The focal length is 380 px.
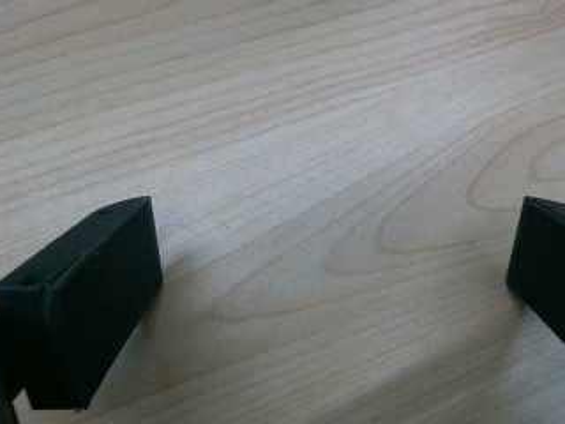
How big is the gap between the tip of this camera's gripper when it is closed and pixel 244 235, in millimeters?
27

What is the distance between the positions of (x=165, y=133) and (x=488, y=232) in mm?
107

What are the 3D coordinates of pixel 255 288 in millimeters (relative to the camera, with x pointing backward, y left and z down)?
(-107, 7, 21)

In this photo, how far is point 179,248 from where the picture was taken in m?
0.113

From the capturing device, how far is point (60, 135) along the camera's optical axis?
13.1 cm

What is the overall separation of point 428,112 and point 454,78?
2.0 centimetres

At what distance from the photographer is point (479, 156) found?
0.122 m

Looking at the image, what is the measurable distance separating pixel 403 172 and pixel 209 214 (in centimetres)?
6.2

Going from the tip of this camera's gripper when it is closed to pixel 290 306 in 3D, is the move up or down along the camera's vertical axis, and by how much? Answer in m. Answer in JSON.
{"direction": "down", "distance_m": 0.018}

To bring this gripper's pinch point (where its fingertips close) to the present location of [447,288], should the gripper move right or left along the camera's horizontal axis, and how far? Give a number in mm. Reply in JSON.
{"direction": "right", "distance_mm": 30}

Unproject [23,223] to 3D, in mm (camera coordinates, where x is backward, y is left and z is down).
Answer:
(-118, 77, 3)

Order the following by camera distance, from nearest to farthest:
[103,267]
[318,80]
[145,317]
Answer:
1. [103,267]
2. [145,317]
3. [318,80]

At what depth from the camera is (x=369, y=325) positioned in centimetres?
10.1

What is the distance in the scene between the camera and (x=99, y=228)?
77 millimetres

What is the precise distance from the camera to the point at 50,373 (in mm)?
65

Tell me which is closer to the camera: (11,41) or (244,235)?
(244,235)

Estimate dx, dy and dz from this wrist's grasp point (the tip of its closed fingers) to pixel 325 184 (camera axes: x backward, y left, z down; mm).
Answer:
(-7, 2, -16)

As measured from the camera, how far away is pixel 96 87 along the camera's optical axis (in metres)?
0.139

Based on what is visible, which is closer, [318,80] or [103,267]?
[103,267]

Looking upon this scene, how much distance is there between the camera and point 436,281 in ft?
0.346

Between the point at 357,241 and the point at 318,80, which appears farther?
the point at 318,80

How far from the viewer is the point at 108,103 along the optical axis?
0.136m

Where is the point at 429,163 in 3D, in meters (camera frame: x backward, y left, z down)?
(-0.121, -0.048, -0.016)

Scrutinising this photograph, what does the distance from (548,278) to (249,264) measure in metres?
0.073

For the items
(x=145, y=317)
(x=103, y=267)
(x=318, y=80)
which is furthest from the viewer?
(x=318, y=80)

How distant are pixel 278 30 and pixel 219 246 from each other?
0.089m

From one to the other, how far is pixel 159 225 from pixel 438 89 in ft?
0.347
